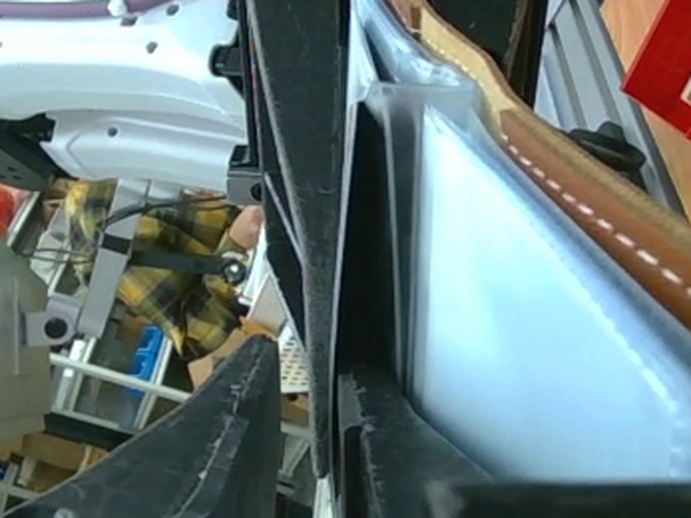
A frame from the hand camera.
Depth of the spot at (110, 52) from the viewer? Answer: That's 373 millimetres.
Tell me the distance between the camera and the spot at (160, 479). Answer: 85 millimetres from the camera.
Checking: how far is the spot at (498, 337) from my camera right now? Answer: Maybe 94 millimetres.
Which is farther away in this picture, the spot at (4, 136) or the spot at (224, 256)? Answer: The spot at (224, 256), I'd say.
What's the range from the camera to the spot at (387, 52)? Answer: Somewhere near 136 millimetres.
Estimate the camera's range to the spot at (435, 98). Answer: The depth is 112 millimetres.
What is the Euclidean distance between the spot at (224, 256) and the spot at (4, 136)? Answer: roughly 1080 millimetres
